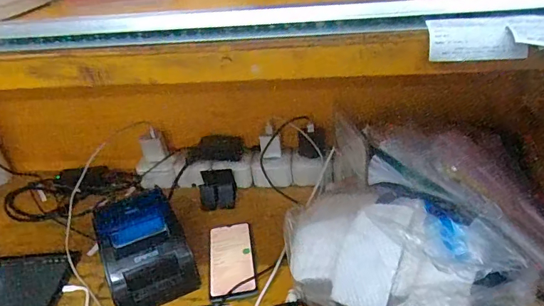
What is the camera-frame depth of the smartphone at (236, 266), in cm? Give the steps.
Edges: (225, 225), (234, 298)
Physical size across the view ≈ 12.2 cm
Size in the image = √((234 − 225)² + (298 − 225)²) = 74 px
Focal length ≈ 430 px
Depth = focal length × physical size ÷ size in the image = 430 × 12.2 ÷ 74 = 70.9 cm
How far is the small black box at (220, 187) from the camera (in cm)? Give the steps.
Edges: (215, 169), (215, 210)
Physical size across the view ≈ 8.0 cm
Size in the image = 210 − 169 = 41 px
Depth = focal length × physical size ÷ size in the image = 430 × 8.0 ÷ 41 = 83.9 cm
